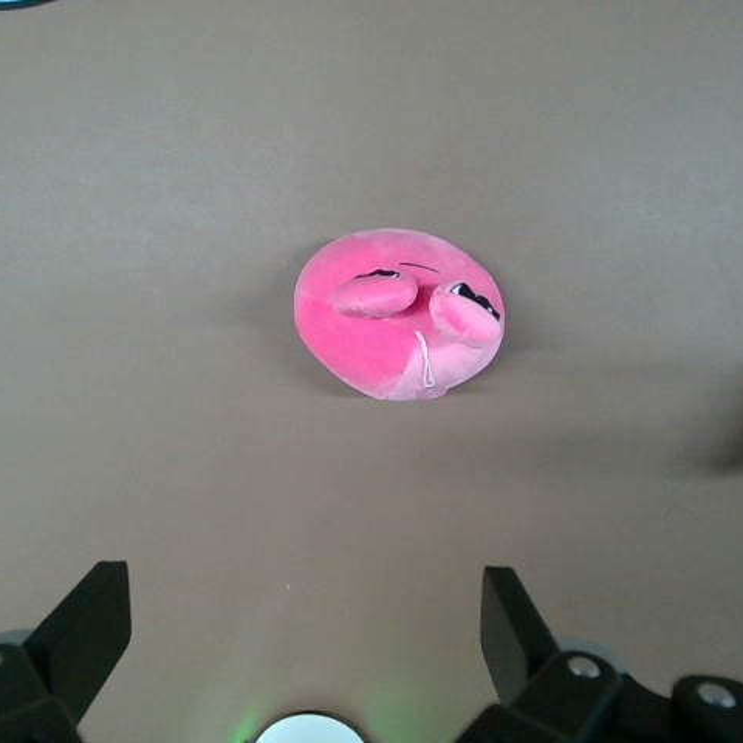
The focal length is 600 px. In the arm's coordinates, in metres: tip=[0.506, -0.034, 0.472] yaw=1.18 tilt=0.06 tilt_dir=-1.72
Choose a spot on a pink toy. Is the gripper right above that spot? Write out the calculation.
Pink toy: at (398, 310)
Going straight down, the gripper lands at: (361, 393)
Gap right in the image ~ 0.035 m
Gap up in the image ~ 0.081 m
Image right, in the arm's axes = (cos(yaw), sin(yaw)) = (cos(1.18), sin(1.18)) = (0.381, 0.925)
Image up, in the arm's axes = (-sin(yaw), cos(yaw)) = (-0.925, 0.381)
Move = gap right * image right + gap up * image up = 0.035 * (0.381, 0.925) + 0.081 * (-0.925, 0.381) = (-0.062, 0.063) m
New position = tip + move = (0.506, -0.034) + (-0.062, 0.063) = (0.444, 0.029) m
Length of the move = sqrt((-0.062)**2 + 0.063**2) = 0.088 m
Lined up (within 0.02 m)? 0.088 >= 0.02, so no
